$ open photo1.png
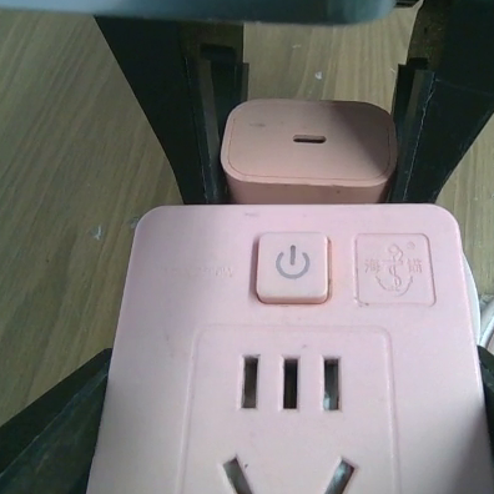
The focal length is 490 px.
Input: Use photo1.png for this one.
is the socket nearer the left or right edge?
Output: Right.
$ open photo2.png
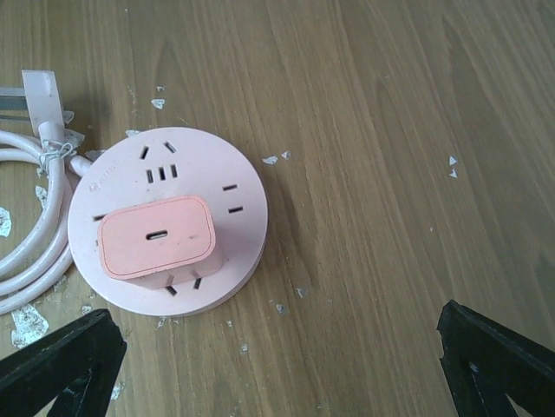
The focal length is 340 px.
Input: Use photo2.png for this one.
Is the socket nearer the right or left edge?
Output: Left.
